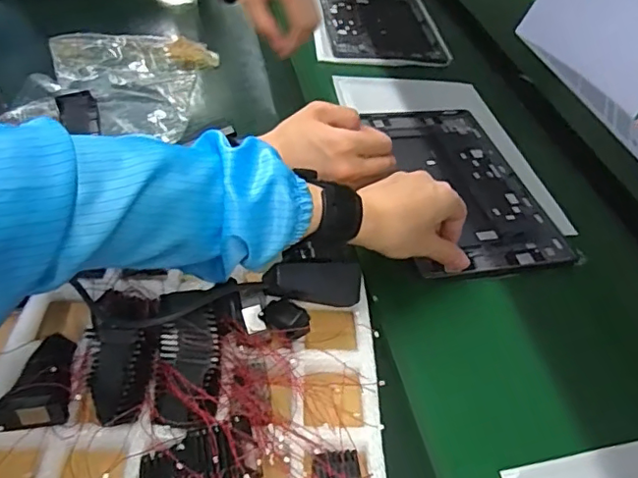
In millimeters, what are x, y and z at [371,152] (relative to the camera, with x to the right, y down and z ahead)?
(47, -79, 506)

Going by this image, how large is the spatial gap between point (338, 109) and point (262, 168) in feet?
0.601

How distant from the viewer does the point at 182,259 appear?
14.01 inches

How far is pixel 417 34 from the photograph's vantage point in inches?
32.86

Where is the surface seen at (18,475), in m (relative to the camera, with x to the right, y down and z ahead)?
(-0.178, 0.140, 0.328)

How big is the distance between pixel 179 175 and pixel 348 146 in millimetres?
203

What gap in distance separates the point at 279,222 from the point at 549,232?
333mm

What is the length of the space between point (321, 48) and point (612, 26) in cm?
35.5

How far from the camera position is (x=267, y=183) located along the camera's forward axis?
1.165ft

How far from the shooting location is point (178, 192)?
32.2cm

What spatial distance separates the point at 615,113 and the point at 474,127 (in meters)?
0.175

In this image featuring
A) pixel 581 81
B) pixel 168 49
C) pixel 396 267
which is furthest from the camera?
pixel 168 49

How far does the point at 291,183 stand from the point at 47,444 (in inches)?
8.57

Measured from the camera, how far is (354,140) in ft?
1.614

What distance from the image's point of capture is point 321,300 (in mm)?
418

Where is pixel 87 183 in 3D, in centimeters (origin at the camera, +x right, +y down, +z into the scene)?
(-12.1, -2.9, 28.9)

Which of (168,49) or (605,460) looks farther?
(168,49)

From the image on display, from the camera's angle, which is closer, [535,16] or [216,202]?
[216,202]

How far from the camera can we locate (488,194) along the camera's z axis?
0.594 metres

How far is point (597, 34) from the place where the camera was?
54.9cm

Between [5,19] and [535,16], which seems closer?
[535,16]

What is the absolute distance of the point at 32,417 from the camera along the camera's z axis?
0.337m

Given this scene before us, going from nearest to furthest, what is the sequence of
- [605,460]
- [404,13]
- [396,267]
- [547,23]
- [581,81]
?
[605,460] → [396,267] → [581,81] → [547,23] → [404,13]
